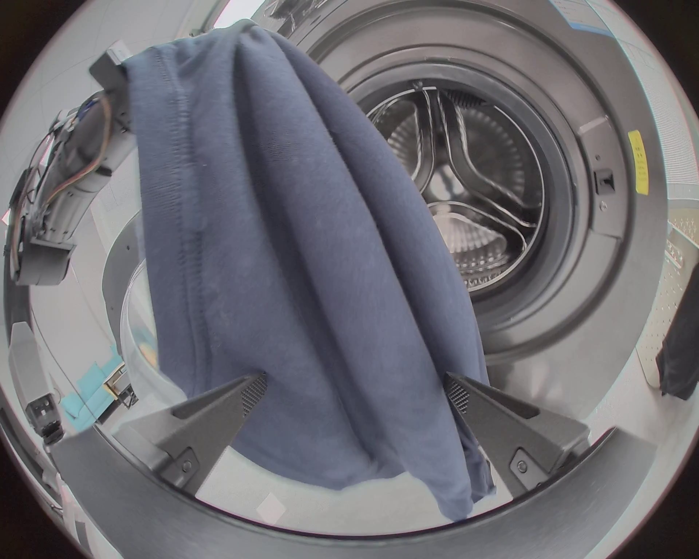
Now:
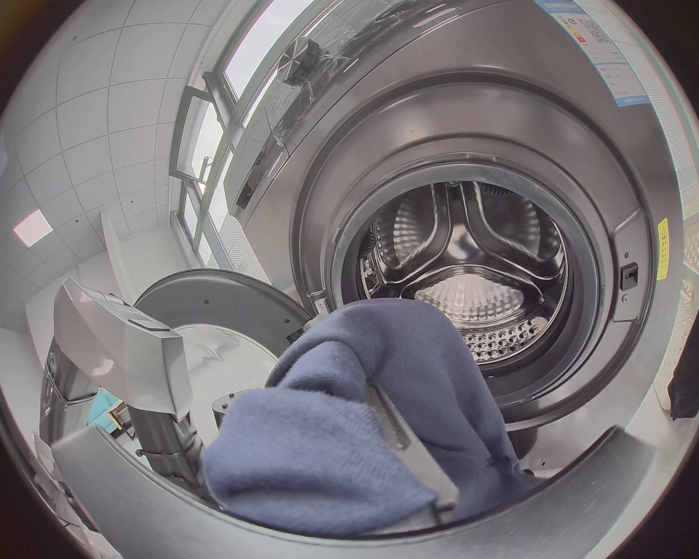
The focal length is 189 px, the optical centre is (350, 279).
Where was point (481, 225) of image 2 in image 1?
[465, 164]
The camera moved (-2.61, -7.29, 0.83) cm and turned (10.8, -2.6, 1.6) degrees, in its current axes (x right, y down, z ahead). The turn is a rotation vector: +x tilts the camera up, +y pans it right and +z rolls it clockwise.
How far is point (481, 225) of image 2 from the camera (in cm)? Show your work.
Same point in image 1: (465, 164)
Lens distortion: too large to triangulate
Depth ≈ 34.8 cm
